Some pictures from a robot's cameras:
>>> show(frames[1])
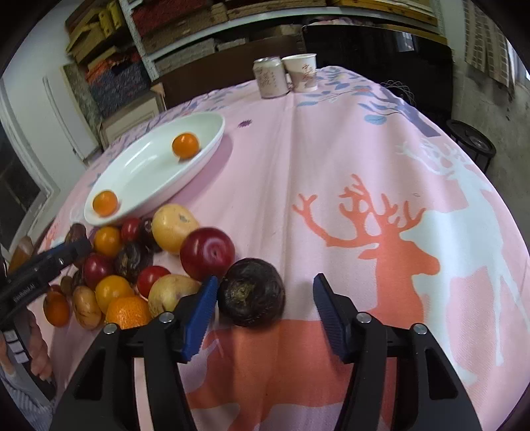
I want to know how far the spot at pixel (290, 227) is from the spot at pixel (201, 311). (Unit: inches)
3.4 inches

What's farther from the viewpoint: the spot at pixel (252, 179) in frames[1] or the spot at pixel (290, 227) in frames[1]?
the spot at pixel (252, 179) in frames[1]

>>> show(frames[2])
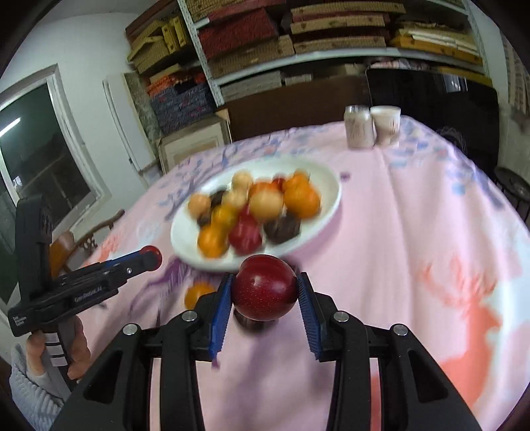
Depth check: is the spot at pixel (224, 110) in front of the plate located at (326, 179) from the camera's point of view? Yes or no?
no

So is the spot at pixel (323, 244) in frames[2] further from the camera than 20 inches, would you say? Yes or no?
no

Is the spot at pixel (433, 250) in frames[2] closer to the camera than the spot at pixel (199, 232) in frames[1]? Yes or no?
no

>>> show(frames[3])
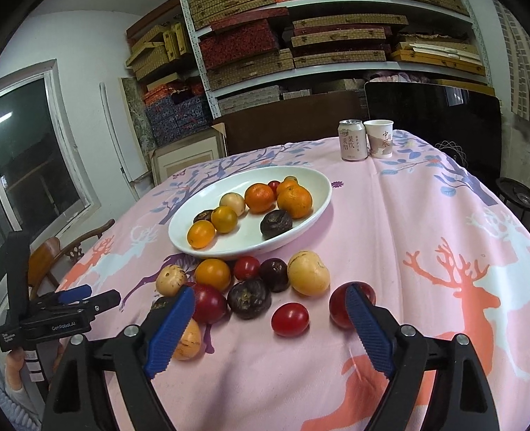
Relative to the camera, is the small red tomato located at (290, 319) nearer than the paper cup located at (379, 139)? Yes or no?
yes

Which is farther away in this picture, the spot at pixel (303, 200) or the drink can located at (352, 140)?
the drink can located at (352, 140)

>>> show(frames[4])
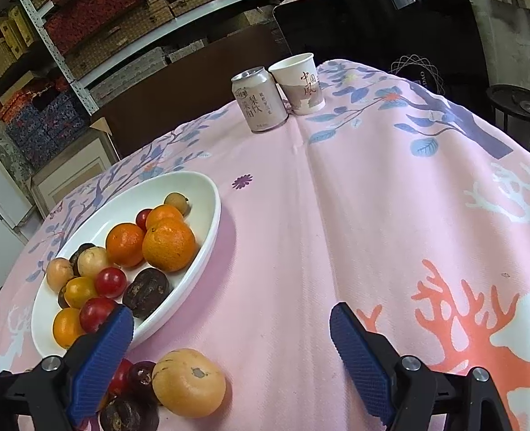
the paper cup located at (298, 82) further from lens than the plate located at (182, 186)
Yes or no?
yes

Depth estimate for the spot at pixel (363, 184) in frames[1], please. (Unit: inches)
6.2 inches

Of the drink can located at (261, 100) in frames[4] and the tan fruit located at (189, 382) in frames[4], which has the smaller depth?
the tan fruit

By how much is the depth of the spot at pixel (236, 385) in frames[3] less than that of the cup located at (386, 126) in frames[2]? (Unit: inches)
8.4 inches

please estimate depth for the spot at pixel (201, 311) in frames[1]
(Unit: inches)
3.4 inches

